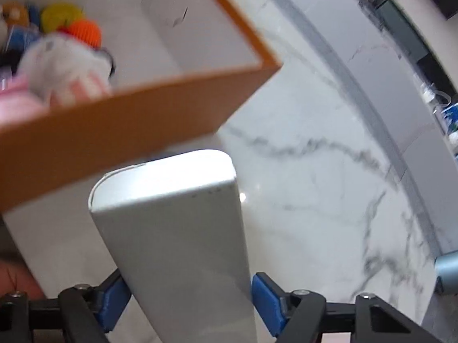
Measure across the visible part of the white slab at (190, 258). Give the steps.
Real size: about 4.6 cm
Edges: (119, 269), (246, 251)
Size in pixels = sqrt((246 - 119)^2 + (269 - 251)^2) = 128 px
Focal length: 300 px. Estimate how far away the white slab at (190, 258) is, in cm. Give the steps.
Distance = focal length * real size / size in pixels = 300 * 4.6 / 128 = 10.8 cm
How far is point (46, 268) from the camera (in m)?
0.207
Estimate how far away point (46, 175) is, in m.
0.190
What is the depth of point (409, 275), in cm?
41.7
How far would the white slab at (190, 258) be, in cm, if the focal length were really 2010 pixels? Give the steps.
Distance = focal length * real size / size in pixels = 2010 * 4.6 / 128 = 72.2 cm
